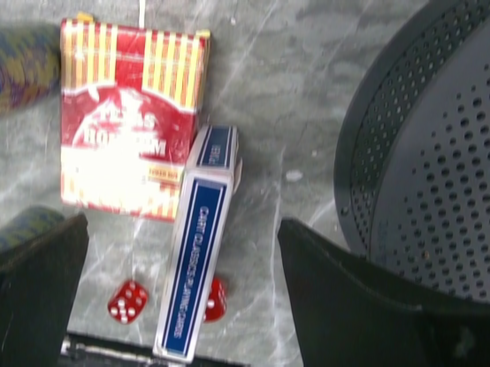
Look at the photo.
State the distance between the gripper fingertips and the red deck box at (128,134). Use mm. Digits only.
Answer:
57
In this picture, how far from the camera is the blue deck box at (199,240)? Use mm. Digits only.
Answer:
145
